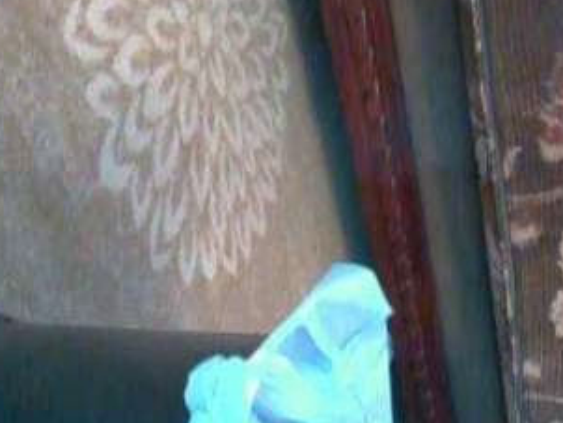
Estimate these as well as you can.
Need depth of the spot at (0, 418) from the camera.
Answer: Maybe 29.8 cm.
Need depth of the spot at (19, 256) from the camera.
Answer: Maybe 45.2 cm.
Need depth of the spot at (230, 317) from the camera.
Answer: Maybe 74.3 cm.
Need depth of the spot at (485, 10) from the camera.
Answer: Maybe 69.0 cm.
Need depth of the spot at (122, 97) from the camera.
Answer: Maybe 56.8 cm.
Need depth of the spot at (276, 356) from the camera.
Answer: Maybe 21.1 cm.
